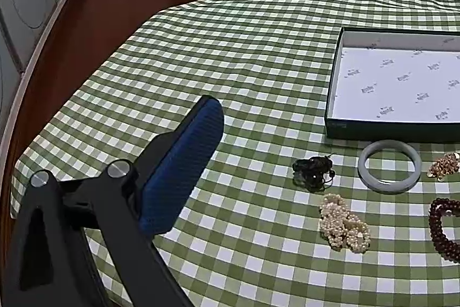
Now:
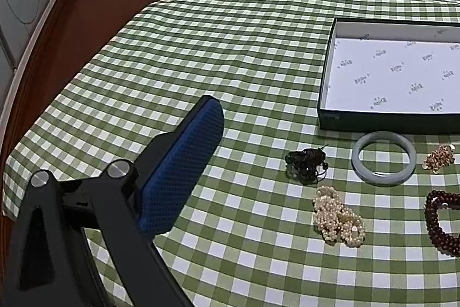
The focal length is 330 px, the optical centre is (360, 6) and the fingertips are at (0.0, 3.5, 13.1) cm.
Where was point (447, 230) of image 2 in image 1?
[451, 237]
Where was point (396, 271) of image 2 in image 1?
[400, 276]
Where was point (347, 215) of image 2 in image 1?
[352, 221]
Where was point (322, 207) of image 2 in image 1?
[329, 213]
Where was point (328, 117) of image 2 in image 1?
[335, 126]
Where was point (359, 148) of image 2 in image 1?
[365, 156]
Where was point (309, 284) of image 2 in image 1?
[315, 289]
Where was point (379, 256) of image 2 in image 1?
[384, 262]
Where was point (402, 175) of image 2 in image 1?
[407, 183]
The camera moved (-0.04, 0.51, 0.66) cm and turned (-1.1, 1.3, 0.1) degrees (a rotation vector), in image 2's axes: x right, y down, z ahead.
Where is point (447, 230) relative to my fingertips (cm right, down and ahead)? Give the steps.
In image 1: (451, 237)
Lens distortion: too large to triangulate
Depth ≈ 24.6 cm
Right of the camera ≈ 8.1 cm
Down from the camera ≈ 20.8 cm
Offset = (right, down, depth) - fingertips = (8.1, 20.8, 24.6) - (0.0, 3.5, 13.1) = (8.1, 17.3, 11.5) cm
Between the fingers? no
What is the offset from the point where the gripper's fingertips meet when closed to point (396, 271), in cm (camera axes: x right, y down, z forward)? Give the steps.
In image 1: (400, 276)
Lens distortion: too large to triangulate
Depth ≈ 21.0 cm
Right of the camera ≈ 3.0 cm
Down from the camera ≈ 22.3 cm
Offset = (right, down, depth) - fingertips = (3.0, 22.3, 21.0) - (0.0, 3.5, 13.1) = (3.0, 18.8, 7.9) cm
Between the fingers? no
